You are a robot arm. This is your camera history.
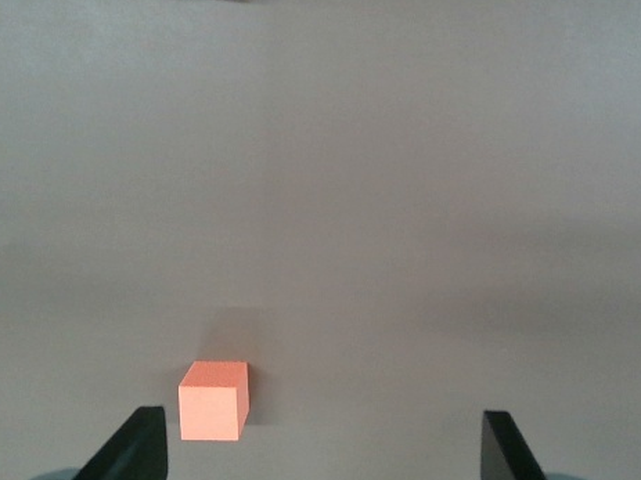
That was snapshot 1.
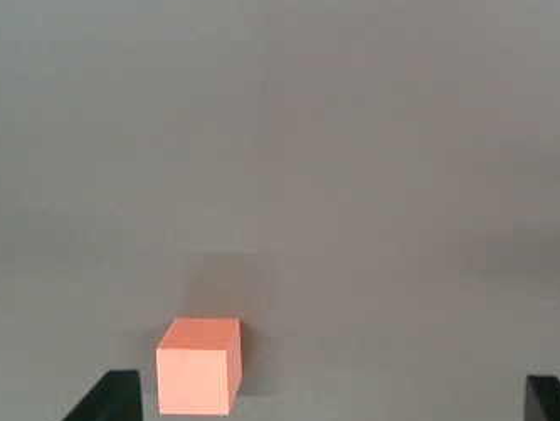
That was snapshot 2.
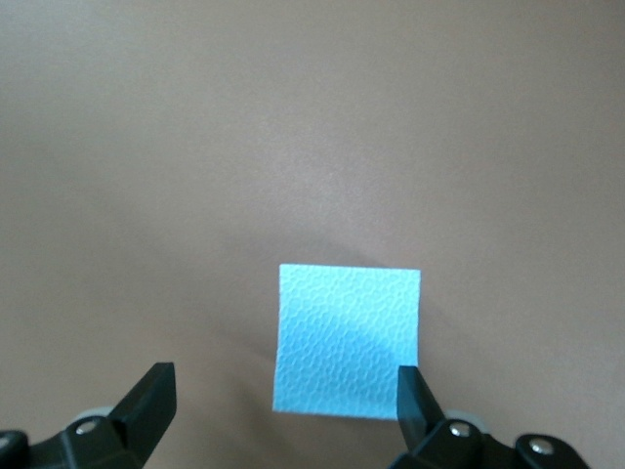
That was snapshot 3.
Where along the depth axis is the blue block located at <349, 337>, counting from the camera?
5.9 inches

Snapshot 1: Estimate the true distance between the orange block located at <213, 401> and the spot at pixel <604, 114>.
19.8 inches

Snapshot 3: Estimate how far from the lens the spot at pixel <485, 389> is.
8.1 inches

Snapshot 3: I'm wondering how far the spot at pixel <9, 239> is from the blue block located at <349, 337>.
8.7 inches

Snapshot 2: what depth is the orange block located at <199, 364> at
23.0 inches

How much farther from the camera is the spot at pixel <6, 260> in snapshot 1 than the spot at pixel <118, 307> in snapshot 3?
14.9 inches

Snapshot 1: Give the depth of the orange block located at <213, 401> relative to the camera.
22.4 inches

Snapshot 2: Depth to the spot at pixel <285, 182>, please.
23.0 inches

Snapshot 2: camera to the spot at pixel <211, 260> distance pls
24.2 inches

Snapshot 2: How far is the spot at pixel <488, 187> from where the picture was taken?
22.1 inches

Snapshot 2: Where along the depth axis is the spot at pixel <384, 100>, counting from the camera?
21.6 inches

